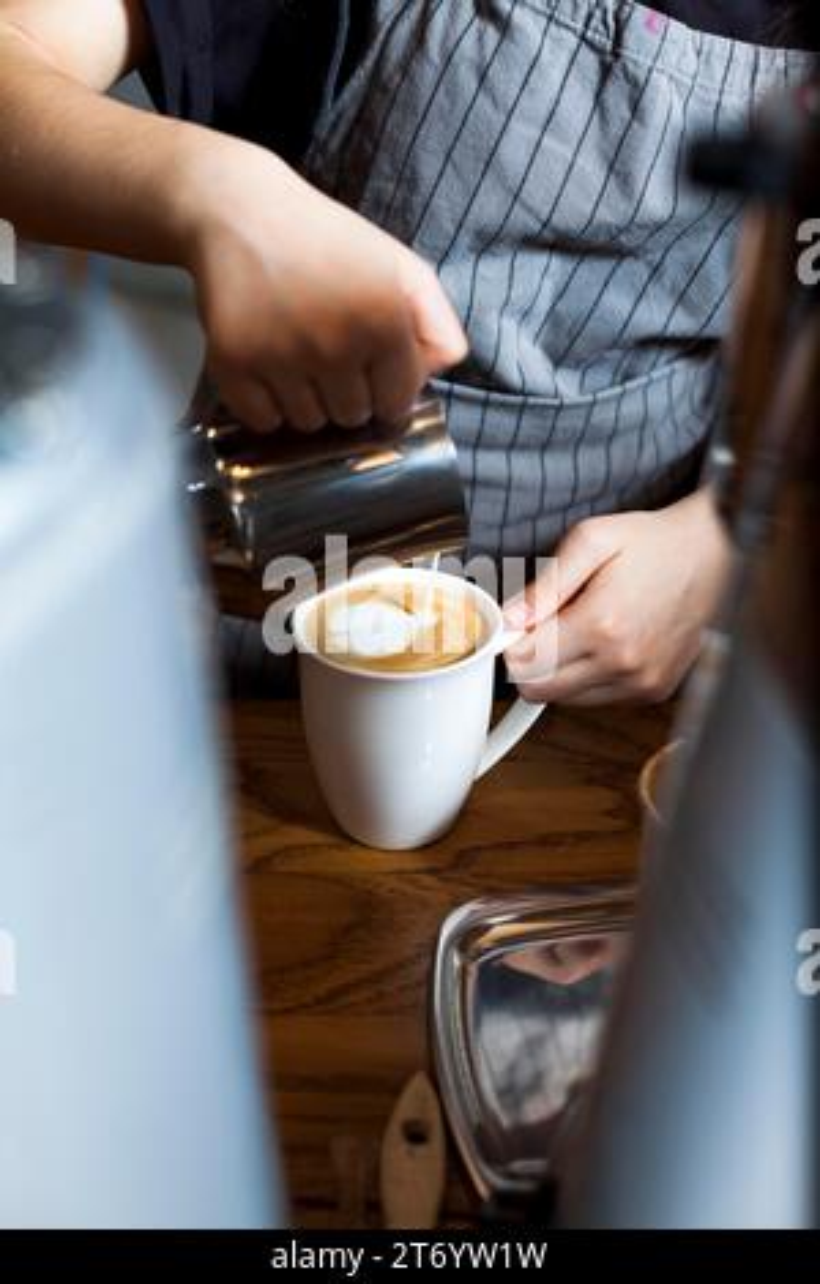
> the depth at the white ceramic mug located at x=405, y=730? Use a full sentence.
The white ceramic mug located at x=405, y=730 is at a depth of 0.955 meters.
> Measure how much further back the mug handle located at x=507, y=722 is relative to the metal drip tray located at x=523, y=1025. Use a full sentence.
The range offset of the mug handle located at x=507, y=722 beyond the metal drip tray located at x=523, y=1025 is 0.185 meters.
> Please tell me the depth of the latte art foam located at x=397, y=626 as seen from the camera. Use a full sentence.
The estimated depth of the latte art foam located at x=397, y=626 from the camera is 0.967 meters.
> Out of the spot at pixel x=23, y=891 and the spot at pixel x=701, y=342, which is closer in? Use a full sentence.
Comparing the spot at pixel x=23, y=891 with the spot at pixel x=701, y=342, the nearer to the camera is the spot at pixel x=23, y=891.
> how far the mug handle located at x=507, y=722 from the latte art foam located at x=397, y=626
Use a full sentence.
The distance of the mug handle located at x=507, y=722 from the latte art foam located at x=397, y=626 is about 0.083 meters.
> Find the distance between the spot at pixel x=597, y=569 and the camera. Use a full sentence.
From the look of it, the spot at pixel x=597, y=569 is 1.124 meters from the camera.
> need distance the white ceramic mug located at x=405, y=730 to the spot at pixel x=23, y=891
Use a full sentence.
The distance separating the white ceramic mug located at x=405, y=730 and the spot at pixel x=23, y=891 is roughly 0.355 meters.
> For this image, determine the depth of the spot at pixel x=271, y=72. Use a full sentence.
The photo places the spot at pixel x=271, y=72 at a depth of 1.166 meters.
